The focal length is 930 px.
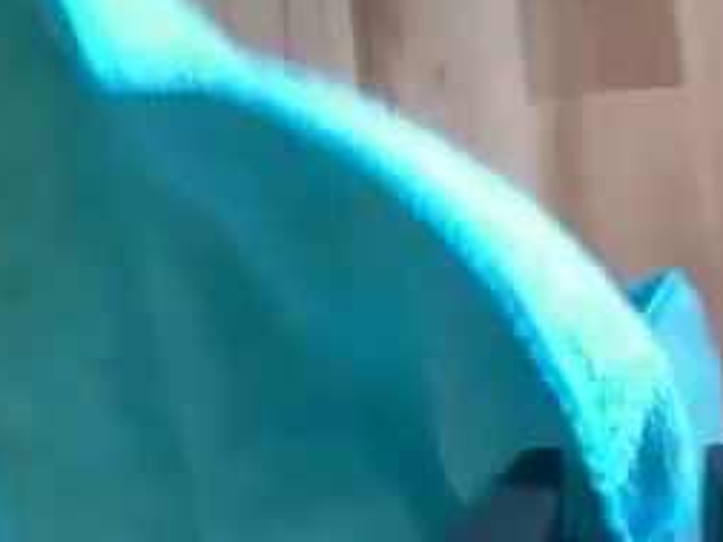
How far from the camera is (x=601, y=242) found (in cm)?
24.6

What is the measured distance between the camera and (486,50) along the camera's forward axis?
254 mm

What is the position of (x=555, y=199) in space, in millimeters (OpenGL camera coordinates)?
(53, 19, -249)

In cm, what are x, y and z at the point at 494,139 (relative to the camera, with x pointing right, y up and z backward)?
(3.7, 3.6, -25.2)

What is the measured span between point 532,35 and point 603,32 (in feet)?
0.065

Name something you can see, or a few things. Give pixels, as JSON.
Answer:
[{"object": "towel", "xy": [629, 445]}]

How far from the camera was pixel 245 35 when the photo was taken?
10.22 inches

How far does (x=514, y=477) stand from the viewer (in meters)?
0.092

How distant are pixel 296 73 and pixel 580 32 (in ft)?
0.253

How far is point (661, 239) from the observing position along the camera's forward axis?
0.245m

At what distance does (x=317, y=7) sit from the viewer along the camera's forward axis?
25.9cm

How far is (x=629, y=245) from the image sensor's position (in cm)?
24.6

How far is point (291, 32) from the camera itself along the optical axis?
0.259m
